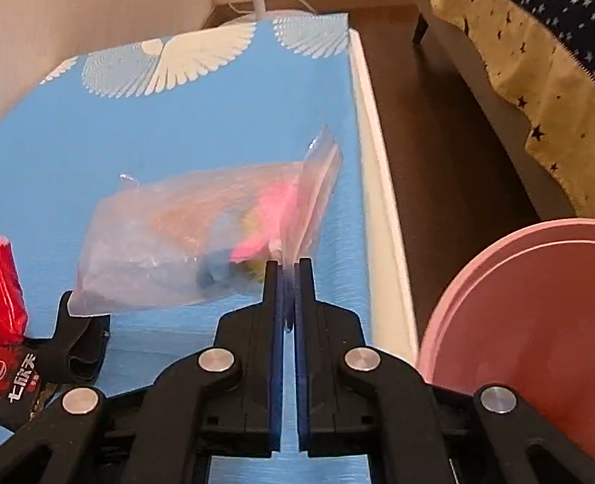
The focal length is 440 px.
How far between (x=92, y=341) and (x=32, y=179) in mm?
237

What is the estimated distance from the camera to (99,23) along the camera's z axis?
2.359ft

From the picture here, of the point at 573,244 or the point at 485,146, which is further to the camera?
the point at 485,146

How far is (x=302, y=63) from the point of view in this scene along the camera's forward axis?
454mm

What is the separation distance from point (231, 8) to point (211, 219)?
5.152ft

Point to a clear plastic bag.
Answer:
[193, 243]

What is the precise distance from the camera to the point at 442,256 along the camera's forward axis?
72.2cm

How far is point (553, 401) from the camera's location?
1.195 ft

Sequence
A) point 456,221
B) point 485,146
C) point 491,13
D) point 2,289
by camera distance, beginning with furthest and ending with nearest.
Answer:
1. point 485,146
2. point 456,221
3. point 491,13
4. point 2,289

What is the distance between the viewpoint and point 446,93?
3.492 feet

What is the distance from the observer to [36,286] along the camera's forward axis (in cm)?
28.4

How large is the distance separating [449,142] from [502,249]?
731mm

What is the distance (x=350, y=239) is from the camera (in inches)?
10.45

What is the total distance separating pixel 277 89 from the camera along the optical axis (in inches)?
16.79

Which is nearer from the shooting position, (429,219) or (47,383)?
(47,383)

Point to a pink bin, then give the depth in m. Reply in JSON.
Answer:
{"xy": [593, 378], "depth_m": 0.315}

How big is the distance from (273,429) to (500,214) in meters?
0.792

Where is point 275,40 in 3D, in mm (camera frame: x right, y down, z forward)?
(-28, -252, 512)

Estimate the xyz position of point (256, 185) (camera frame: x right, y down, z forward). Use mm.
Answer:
(-14, -19, 145)
